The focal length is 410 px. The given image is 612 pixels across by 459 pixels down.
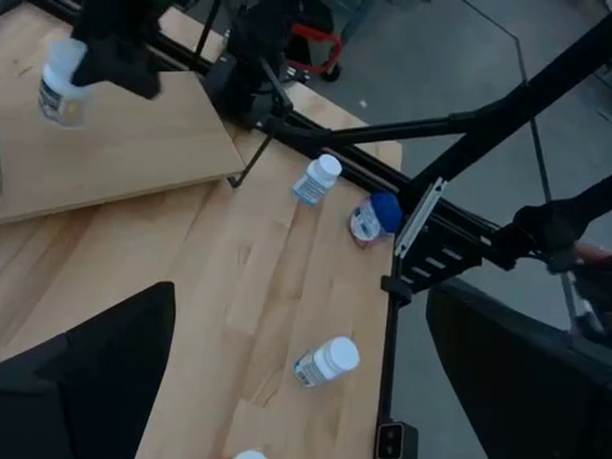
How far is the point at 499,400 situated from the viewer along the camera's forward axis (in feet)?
0.273

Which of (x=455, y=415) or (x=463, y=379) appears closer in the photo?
(x=463, y=379)

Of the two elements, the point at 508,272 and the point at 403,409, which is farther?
the point at 508,272

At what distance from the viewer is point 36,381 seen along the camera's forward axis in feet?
0.179

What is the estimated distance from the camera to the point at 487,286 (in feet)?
7.542

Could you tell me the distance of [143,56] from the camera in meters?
0.350

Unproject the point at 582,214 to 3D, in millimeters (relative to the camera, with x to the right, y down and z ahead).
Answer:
(483, -26, 763)

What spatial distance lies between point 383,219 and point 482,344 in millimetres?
580

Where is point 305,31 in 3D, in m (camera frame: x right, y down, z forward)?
(-0.007, -1.056, 2.209)

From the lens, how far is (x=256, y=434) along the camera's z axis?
477mm

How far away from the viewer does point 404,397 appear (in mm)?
1663

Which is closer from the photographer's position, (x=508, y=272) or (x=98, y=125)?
(x=98, y=125)

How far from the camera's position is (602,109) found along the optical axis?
4.903 metres

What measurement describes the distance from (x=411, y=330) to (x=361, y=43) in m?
2.040

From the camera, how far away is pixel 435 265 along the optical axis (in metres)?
0.906

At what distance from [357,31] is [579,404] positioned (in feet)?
10.775

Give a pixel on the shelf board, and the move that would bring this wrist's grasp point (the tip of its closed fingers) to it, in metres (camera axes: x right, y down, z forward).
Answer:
[115,152], offset (-0.244, -0.119, 0.399)

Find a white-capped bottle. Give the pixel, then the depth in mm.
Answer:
[64, 83], 398 mm

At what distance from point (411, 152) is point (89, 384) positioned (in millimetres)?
2654
